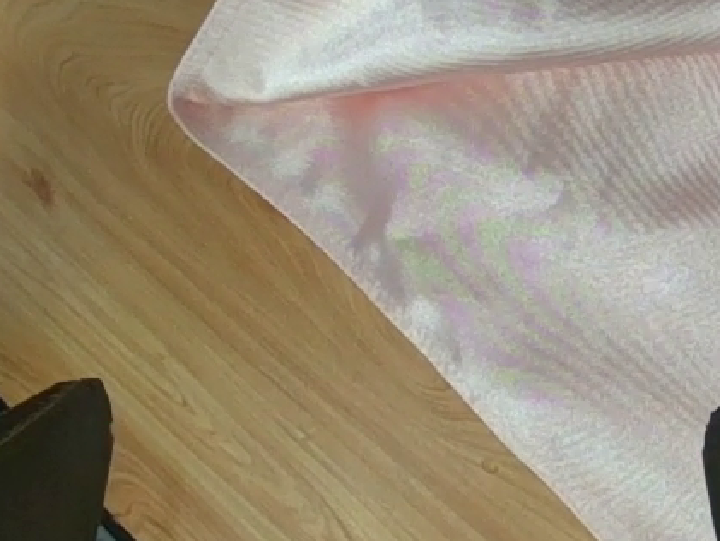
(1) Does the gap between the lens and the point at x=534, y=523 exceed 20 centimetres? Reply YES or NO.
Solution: YES.
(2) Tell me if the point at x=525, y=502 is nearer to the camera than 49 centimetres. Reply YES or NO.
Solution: YES.
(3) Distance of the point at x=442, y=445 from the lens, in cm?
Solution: About 30.2 centimetres.
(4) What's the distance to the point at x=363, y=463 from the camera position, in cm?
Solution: About 32.8 centimetres.
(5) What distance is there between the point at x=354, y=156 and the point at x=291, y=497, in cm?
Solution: About 12.1 centimetres.
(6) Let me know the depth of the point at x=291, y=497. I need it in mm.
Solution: About 357 millimetres.
